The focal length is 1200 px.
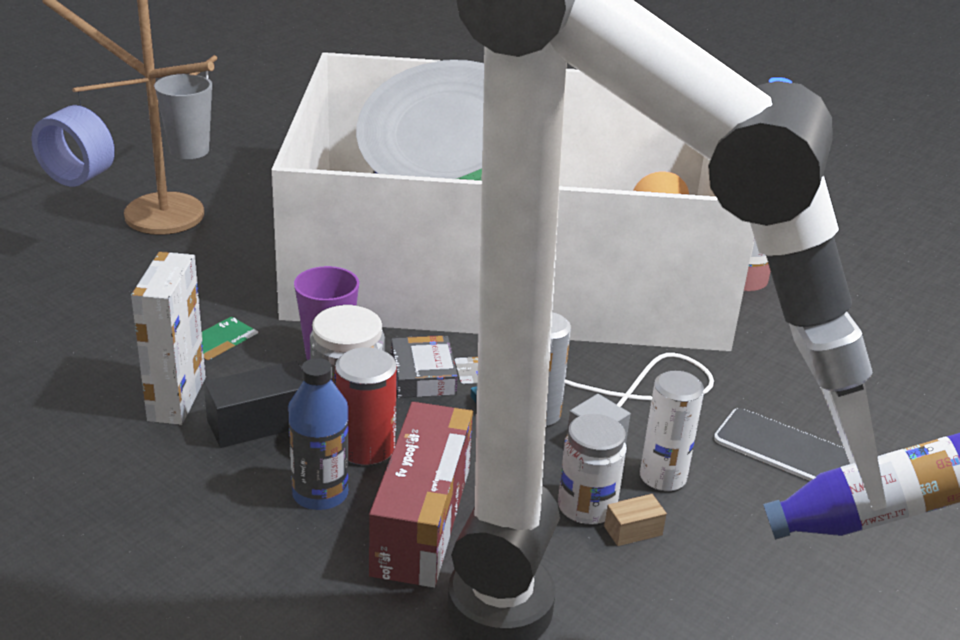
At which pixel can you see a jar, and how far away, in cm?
(591, 467), 123.9 cm

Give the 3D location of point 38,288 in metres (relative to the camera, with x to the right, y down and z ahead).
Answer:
(-0.598, -0.043, 1.622)

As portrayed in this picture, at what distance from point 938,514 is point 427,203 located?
69.6cm

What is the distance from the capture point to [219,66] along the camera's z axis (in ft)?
7.591

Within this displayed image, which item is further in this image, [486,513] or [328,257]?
[328,257]

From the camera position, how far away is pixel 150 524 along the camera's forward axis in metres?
1.254

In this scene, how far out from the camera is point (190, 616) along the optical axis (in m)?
1.152

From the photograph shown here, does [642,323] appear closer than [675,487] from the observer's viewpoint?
No

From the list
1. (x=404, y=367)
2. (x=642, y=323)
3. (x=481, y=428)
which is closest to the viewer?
(x=481, y=428)

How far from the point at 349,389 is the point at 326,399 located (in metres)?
0.071

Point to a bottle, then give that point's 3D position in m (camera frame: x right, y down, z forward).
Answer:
(318,439), at (-0.166, 0.123, 1.233)

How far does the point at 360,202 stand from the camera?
1.487 metres

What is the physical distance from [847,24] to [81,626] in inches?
87.07

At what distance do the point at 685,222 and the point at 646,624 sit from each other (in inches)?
20.78

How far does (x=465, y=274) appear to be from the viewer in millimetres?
1537

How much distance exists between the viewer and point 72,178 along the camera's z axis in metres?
1.585

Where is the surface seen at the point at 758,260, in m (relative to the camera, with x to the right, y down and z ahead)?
(0.392, -0.084, 1.688)

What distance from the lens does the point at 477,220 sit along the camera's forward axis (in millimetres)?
1494

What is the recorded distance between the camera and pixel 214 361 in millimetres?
1503
